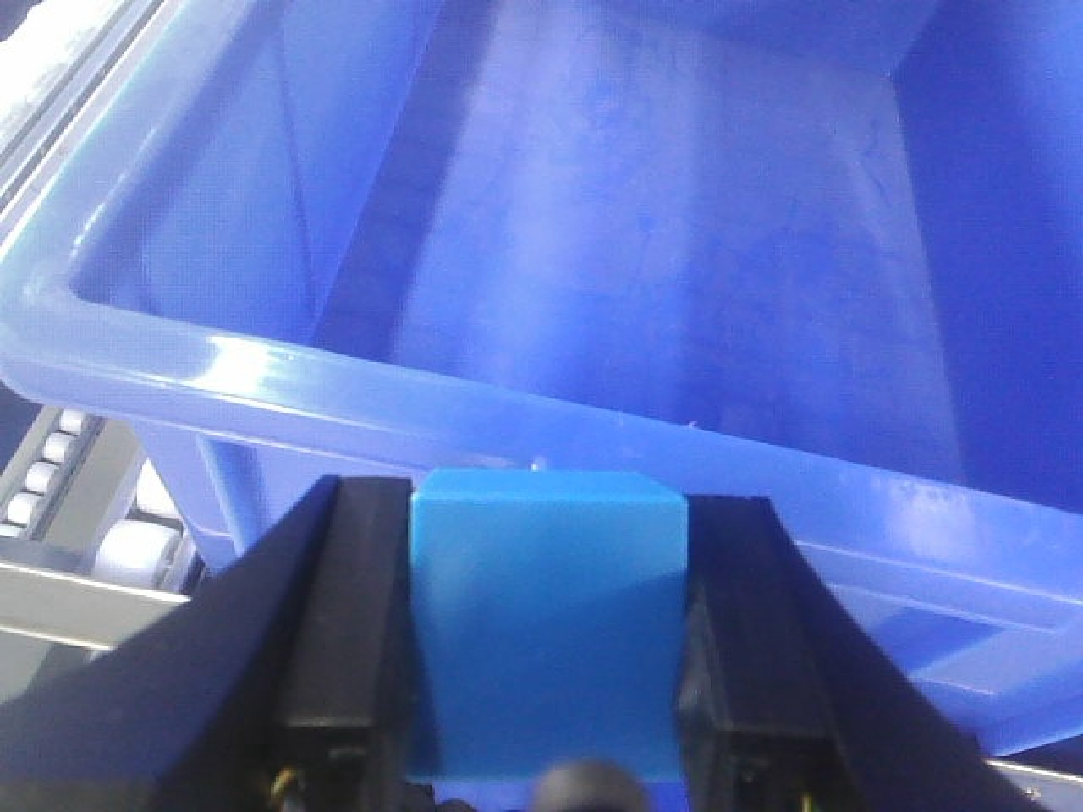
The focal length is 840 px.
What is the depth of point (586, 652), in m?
0.102
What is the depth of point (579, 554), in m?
0.101
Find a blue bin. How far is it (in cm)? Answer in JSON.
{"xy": [723, 246], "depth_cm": 46.2}
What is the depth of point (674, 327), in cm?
42.1
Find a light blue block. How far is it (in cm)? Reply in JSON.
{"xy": [547, 591], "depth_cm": 10.1}
